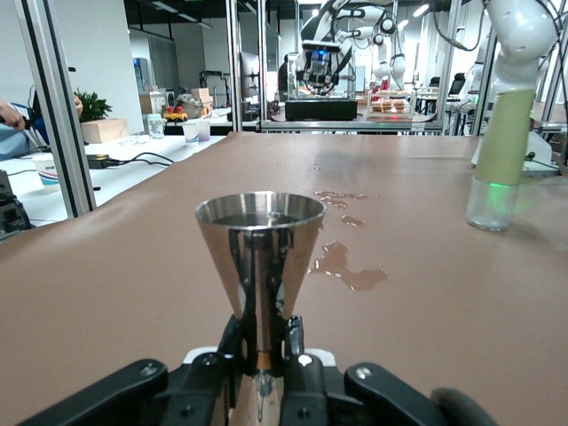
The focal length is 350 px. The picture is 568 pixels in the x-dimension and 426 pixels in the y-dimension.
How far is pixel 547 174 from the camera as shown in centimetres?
96.1

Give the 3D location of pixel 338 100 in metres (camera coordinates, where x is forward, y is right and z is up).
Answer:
(2.272, 0.343, 0.768)

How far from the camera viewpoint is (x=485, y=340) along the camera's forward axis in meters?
0.352

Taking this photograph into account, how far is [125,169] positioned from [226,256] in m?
1.108

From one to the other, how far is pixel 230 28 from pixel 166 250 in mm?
1399

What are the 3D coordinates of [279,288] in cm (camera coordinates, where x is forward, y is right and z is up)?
(11.1, -0.2, -2.3)

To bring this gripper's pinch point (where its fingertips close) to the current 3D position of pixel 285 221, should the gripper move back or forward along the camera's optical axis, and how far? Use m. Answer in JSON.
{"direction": "back", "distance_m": 0.032}

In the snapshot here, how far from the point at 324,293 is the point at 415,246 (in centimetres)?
20.8

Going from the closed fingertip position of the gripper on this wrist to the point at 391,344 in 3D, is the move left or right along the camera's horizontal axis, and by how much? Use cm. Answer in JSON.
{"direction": "right", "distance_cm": 11.7}

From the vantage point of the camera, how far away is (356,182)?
0.909 m

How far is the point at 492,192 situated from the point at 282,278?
60.3cm

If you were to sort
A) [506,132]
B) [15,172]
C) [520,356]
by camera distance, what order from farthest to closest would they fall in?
[15,172], [506,132], [520,356]

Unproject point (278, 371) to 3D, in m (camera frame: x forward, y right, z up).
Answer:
(0.127, -0.003, -0.057)

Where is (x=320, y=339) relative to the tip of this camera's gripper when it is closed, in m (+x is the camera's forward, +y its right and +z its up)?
(0.191, 0.046, -0.065)

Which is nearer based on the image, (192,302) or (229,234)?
(229,234)

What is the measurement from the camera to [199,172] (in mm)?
1015

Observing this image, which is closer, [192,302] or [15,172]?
[192,302]

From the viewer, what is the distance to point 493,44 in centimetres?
148.1

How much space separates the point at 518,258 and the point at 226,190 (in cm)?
61.3

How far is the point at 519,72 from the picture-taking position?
897 millimetres

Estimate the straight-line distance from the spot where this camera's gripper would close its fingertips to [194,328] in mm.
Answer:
235

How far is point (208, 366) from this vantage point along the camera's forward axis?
11.5cm

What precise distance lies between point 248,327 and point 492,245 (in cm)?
55.7

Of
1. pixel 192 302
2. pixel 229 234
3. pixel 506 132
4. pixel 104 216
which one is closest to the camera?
pixel 229 234

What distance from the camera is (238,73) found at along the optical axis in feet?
5.414

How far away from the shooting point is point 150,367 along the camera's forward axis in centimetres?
11.2

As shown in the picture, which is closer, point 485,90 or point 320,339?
point 320,339
